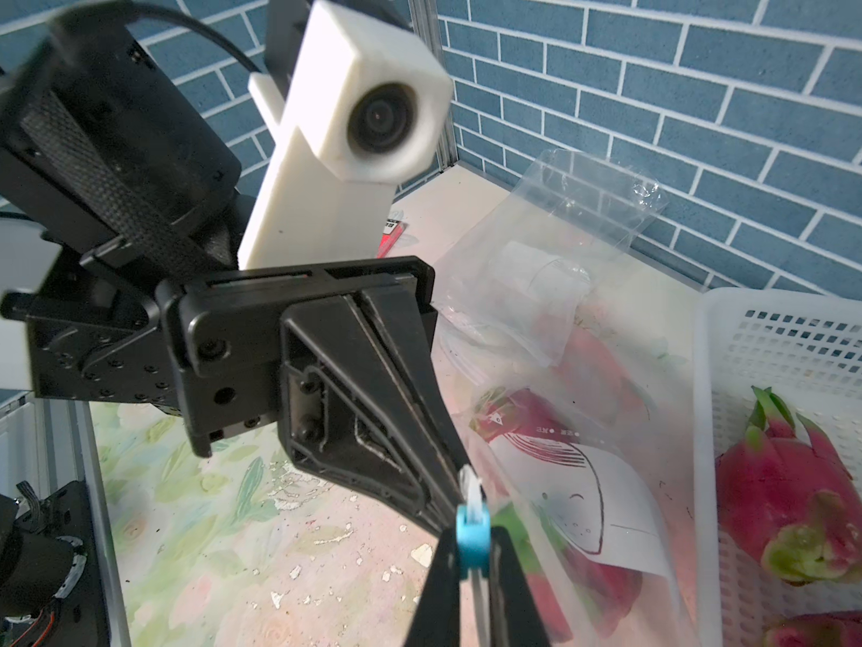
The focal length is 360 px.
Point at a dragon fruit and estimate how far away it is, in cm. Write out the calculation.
Pixel: (792, 513)
Endpoints: (746, 552), (836, 450)
Size in pixels = √((836 - 746)² + (552 - 450)²) = 136 px
Real size ≈ 10.3 cm
Depth = focal length × real size / size in pixels = 360 × 10.3 / 136 = 27.3 cm
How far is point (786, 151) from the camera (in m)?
0.363
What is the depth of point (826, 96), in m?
0.320
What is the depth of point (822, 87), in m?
0.320
